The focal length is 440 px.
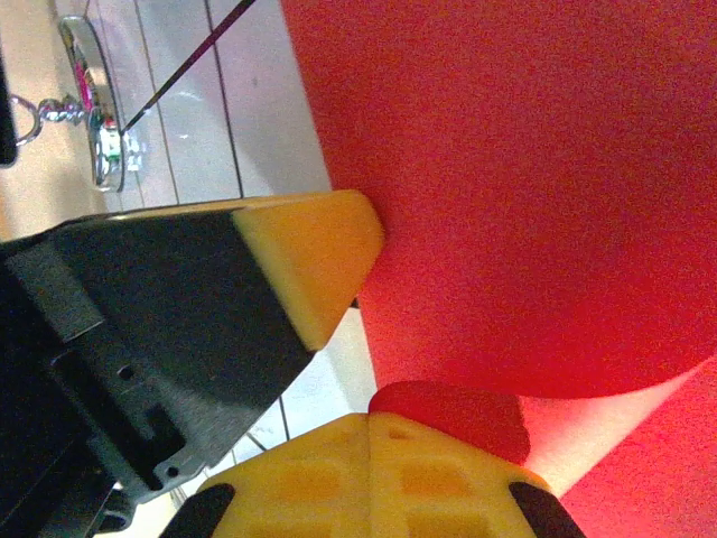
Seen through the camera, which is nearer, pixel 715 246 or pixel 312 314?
pixel 715 246

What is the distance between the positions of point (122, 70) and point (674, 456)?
1.177ft

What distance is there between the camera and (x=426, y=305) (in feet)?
0.366

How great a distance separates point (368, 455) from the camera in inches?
2.81

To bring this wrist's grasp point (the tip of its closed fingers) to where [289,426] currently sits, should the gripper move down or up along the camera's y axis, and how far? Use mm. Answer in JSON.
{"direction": "down", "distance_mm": 37}

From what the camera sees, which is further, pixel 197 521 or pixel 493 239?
pixel 493 239

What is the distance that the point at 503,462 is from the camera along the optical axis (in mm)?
69

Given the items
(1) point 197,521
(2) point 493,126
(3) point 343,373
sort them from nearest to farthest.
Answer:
1. (1) point 197,521
2. (2) point 493,126
3. (3) point 343,373

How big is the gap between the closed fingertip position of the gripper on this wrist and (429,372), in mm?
30

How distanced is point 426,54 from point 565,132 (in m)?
0.036

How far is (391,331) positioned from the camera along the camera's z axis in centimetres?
12.6

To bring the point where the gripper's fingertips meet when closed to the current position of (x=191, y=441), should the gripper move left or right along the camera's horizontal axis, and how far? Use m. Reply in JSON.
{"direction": "left", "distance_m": 0.038}

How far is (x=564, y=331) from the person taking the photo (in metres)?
0.082

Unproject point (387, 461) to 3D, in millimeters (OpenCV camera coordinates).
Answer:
(5, 29, 69)

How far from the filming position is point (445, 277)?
0.104m

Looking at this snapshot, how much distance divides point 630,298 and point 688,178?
2.0cm

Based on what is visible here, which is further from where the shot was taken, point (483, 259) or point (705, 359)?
point (483, 259)

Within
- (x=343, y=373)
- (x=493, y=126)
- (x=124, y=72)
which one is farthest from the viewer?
(x=124, y=72)

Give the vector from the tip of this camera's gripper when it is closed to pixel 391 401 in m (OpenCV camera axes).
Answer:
(0.007, -0.001, 0.023)

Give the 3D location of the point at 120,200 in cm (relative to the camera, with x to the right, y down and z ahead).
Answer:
(-23.1, -7.2, 42.8)

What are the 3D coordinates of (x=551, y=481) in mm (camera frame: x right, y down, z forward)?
(41, 44, 93)

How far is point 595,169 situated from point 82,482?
0.379 ft

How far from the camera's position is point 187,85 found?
21.0 centimetres

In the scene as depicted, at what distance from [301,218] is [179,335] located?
0.035 meters

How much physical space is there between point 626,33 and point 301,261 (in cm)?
6.8

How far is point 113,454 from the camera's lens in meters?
0.096

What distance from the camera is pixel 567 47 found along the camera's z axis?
70 mm
